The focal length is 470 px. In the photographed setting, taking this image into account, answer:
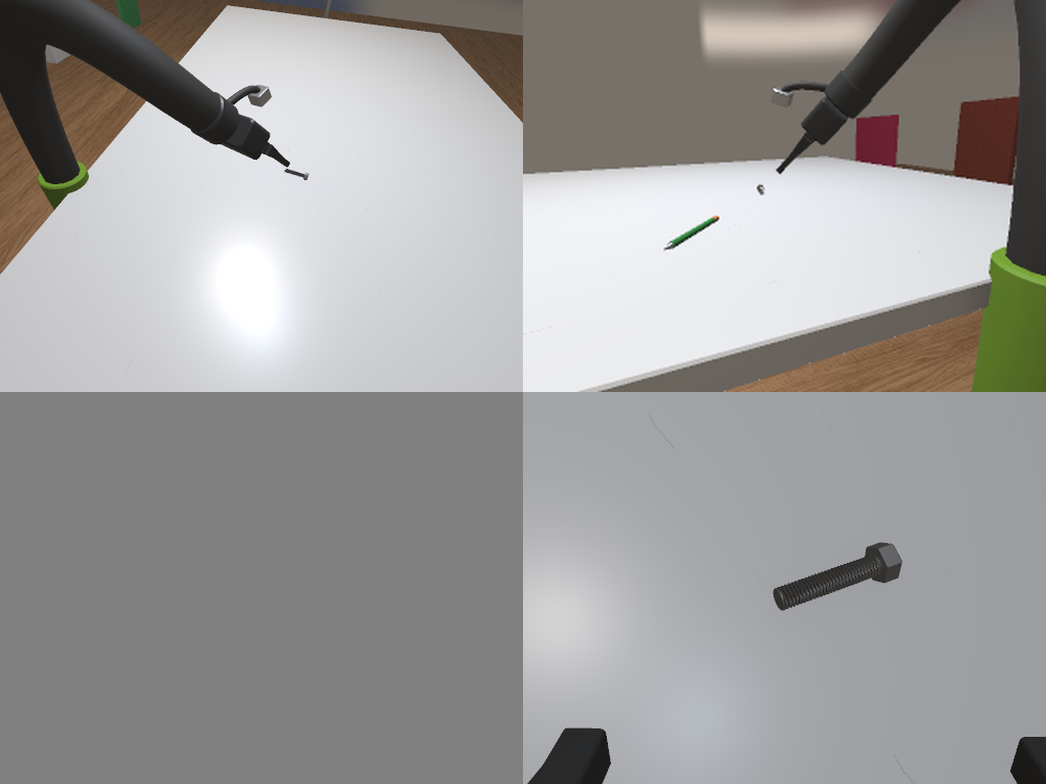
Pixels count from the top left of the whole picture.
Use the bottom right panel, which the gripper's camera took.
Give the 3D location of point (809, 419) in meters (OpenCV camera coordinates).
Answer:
(0.013, -0.085, 0.233)

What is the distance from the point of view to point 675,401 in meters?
0.22

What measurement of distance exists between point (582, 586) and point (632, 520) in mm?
34

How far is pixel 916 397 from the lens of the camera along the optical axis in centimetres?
25.5

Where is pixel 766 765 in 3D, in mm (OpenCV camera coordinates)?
(-7, 66, 175)

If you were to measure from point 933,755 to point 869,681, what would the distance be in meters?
0.04

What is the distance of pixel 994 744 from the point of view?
0.20 meters

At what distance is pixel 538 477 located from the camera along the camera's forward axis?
0.19 m

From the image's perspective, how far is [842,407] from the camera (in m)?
0.24

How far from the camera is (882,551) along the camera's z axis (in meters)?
0.20

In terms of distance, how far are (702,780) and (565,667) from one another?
64 mm

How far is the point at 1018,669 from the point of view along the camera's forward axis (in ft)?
0.70

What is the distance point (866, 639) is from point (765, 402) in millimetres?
125

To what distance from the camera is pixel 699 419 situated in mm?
218

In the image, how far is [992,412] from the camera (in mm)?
265

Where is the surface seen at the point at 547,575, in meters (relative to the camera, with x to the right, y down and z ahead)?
(-0.091, -0.005, 0.178)
